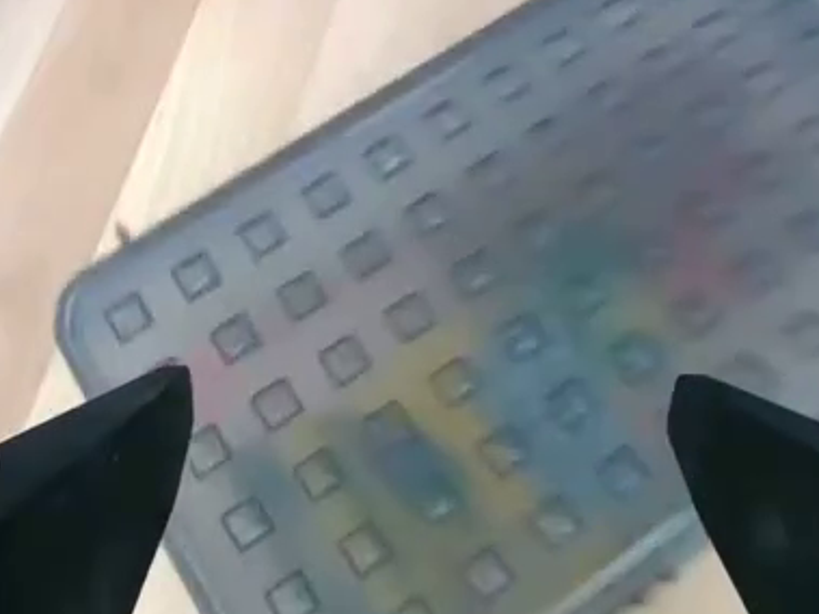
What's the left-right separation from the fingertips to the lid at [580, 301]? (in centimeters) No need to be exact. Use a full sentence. To line the gripper up with the lid at [580, 301], it needs to move 3 cm to the right.
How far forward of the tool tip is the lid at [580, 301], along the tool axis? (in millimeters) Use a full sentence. Along where the gripper points, the separation between its tips and the lid at [580, 301] is 39 mm.
